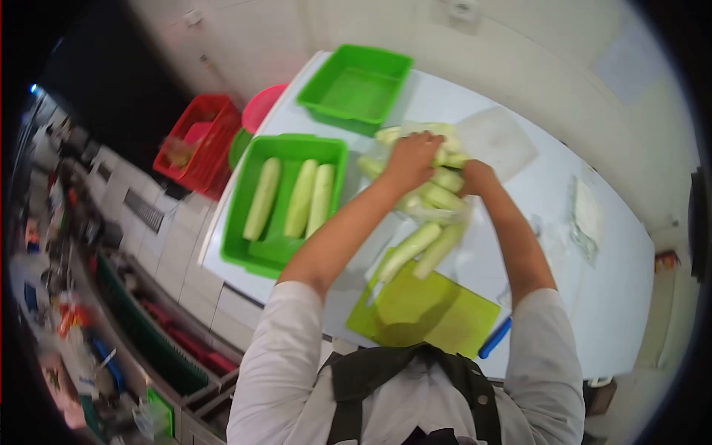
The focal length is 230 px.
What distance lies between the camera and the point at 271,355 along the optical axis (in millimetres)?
194

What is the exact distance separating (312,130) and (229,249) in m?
0.403

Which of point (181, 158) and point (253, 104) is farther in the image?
point (181, 158)

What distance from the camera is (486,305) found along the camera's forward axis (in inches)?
17.96

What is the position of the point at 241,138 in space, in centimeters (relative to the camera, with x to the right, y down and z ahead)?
(-62.8, -46.4, 104.9)

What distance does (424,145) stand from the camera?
0.365m

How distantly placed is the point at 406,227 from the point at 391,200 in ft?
0.563

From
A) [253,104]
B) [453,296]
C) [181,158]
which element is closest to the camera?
[453,296]

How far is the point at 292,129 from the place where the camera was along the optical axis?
62.0 cm

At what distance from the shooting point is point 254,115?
86.5 cm

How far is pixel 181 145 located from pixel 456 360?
5.352 feet

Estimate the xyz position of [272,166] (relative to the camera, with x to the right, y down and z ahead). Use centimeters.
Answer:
(-20.7, -14.0, 51.1)

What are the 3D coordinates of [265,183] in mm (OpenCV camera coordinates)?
(-219, -97, 502)

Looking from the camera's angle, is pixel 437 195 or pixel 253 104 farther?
pixel 253 104

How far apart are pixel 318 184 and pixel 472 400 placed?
1.572ft

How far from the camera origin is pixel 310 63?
2.160 feet

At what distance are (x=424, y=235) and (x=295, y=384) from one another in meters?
0.368

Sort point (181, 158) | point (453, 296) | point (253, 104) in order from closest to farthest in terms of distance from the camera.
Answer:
1. point (453, 296)
2. point (253, 104)
3. point (181, 158)

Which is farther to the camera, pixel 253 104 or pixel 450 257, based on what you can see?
pixel 253 104

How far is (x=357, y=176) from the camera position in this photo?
547 mm

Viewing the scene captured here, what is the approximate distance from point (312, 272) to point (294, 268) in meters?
0.026

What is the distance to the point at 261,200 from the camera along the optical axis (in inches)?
19.46

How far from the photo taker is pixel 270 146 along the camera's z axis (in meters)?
0.501
